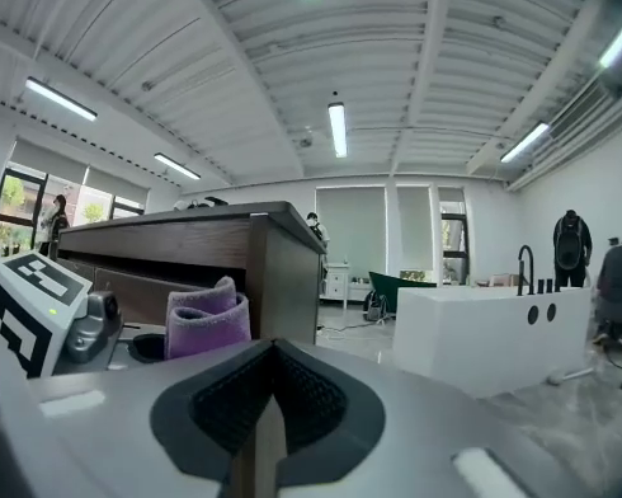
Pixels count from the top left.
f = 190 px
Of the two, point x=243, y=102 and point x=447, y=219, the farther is point x=447, y=219.
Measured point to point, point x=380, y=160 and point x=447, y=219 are 1.98 m apart.
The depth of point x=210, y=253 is 0.19 m.
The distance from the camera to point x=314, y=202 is 4.33 m.
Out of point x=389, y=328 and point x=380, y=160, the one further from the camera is point x=380, y=160.
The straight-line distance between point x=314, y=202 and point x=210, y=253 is 4.29 m.
